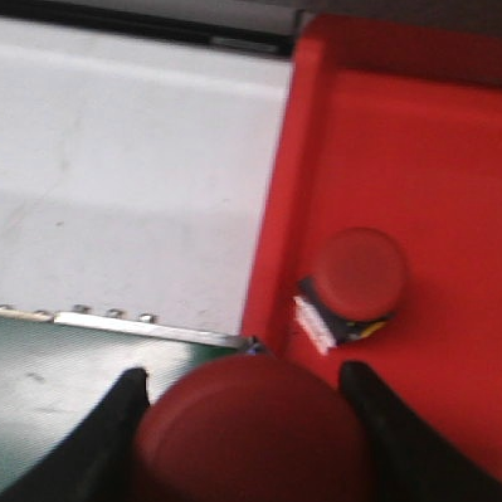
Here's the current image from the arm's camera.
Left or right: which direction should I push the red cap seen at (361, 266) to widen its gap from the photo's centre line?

right

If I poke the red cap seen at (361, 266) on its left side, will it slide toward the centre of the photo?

no

